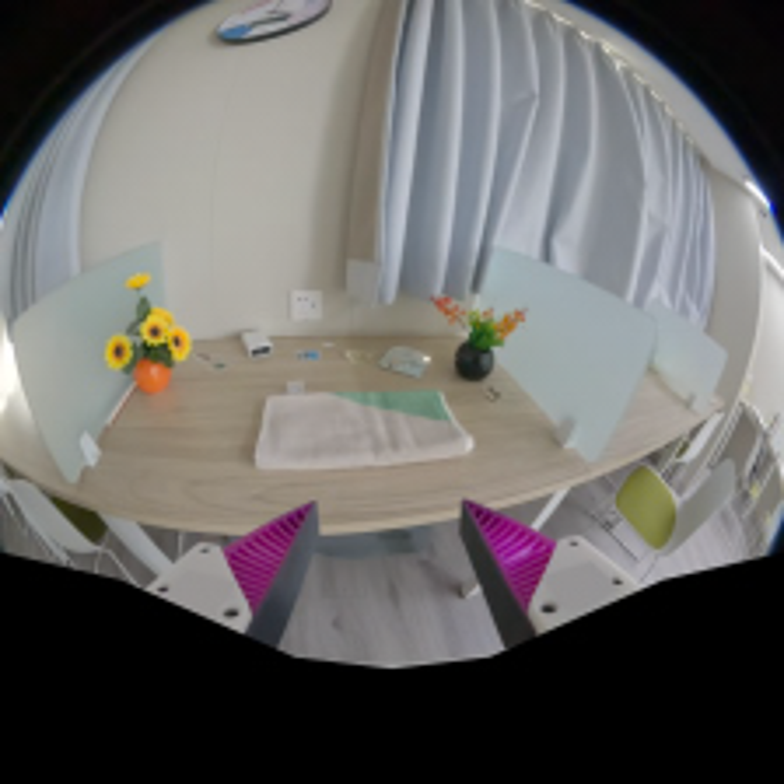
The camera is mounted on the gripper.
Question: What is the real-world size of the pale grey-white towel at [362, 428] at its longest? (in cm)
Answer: It comes to about 36.7 cm.

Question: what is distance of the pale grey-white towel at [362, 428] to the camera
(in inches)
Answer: Approximately 20.9 in.

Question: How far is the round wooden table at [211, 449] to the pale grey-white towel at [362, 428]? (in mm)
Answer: Roughly 272 mm in a straight line.

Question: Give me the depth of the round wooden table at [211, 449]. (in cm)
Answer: Estimated at 45.5 cm.

